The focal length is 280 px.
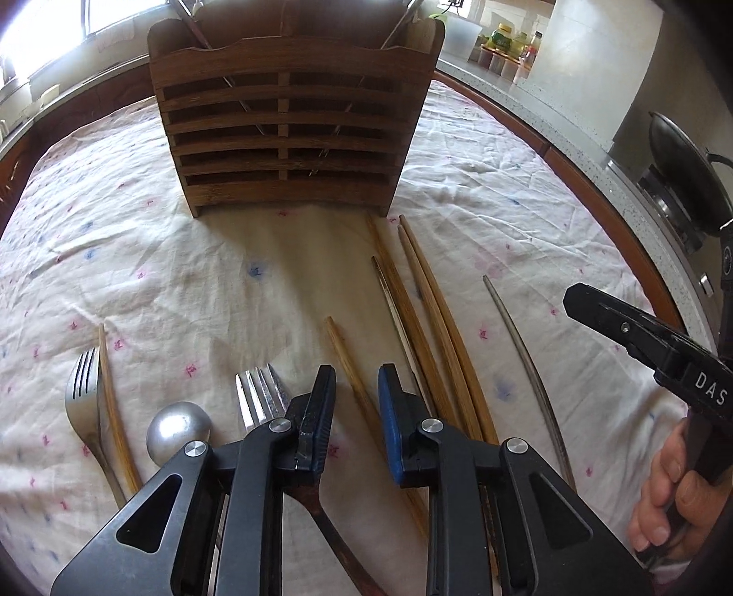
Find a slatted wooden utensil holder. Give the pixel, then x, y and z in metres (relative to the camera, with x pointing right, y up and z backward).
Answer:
(293, 124), at (-0.031, 0.095, -0.128)

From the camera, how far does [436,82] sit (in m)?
0.410

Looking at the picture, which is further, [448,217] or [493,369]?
[448,217]

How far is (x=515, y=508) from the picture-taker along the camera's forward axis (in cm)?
4.5

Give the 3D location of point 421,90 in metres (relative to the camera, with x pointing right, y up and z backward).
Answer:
(0.036, 0.109, -0.114)

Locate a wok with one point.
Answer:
(686, 169)

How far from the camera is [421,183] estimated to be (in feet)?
0.726

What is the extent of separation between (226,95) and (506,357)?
210 millimetres

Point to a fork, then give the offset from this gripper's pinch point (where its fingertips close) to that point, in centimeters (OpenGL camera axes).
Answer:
(259, 398), offset (-4.1, -0.9, 1.4)

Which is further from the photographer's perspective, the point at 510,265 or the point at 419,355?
the point at 510,265

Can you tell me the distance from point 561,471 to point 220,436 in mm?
188

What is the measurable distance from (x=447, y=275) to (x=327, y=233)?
8.0cm

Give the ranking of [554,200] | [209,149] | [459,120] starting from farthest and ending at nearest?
1. [459,120]
2. [554,200]
3. [209,149]

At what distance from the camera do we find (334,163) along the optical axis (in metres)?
0.153

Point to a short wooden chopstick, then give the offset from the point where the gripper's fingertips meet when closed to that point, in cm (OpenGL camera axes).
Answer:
(352, 372), offset (0.0, 0.2, 0.1)

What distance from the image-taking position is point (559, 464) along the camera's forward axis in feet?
0.370

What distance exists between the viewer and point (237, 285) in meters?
0.145

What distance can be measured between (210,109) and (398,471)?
17.8cm

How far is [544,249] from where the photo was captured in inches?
8.08

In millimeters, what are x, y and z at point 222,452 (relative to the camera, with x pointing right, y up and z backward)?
(-38, -44, -68)

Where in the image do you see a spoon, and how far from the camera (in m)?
(176,428), 0.099 m

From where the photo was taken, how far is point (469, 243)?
0.191 metres
